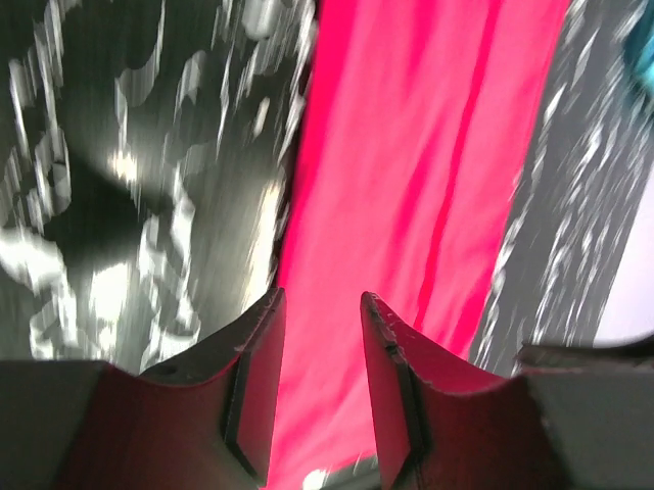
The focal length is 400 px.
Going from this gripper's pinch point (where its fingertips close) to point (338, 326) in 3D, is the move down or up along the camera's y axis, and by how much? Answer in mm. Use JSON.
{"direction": "down", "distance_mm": 35}

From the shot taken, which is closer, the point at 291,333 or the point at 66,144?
the point at 66,144

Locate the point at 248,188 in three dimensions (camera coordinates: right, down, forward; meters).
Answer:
(-0.043, -0.032, 0.214)

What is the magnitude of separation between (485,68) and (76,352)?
0.327 metres

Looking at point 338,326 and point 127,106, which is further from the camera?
point 338,326

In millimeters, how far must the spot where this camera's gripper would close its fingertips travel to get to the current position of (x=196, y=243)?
88

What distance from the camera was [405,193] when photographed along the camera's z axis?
0.933 ft

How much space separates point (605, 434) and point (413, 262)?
11.12 inches

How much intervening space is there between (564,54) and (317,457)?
1.388 ft

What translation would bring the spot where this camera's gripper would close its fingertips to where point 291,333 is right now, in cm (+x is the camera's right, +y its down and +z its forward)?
(-2.1, 3.4, 10.4)

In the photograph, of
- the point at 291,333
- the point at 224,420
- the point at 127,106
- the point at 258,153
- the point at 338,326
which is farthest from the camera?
the point at 338,326

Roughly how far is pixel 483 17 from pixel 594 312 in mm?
547

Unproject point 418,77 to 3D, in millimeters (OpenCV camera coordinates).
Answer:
(60, -114, 264)

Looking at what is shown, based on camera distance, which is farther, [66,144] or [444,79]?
[444,79]

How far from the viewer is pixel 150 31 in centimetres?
16.7

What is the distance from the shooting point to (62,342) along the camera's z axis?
17.7cm

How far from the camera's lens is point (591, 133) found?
18.17 inches

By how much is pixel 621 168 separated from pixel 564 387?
0.661 meters

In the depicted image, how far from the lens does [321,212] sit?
0.801 feet

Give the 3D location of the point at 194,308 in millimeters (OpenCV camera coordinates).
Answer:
(-71, 32, 212)

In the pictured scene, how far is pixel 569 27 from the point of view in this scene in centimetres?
37.1

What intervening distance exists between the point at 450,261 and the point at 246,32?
0.237 meters

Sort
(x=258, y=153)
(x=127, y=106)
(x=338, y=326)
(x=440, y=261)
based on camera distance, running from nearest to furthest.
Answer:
(x=127, y=106) → (x=258, y=153) → (x=338, y=326) → (x=440, y=261)

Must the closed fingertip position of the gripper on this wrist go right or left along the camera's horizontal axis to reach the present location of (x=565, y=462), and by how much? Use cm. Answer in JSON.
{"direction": "right", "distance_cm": 2.0}

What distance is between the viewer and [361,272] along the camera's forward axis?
27.8 cm

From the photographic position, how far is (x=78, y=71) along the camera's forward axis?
15.6 centimetres

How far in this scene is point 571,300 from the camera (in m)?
0.564
